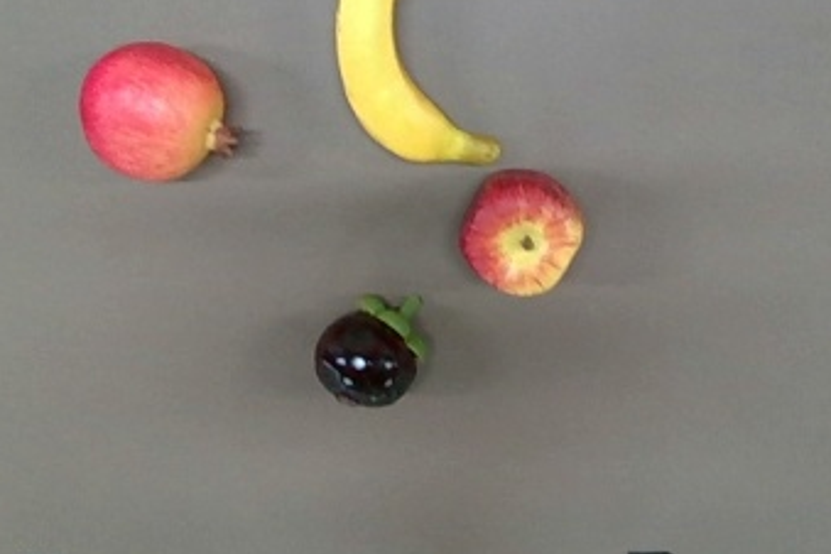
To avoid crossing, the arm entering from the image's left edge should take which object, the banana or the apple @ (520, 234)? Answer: the banana
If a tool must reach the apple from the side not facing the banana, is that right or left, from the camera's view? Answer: right
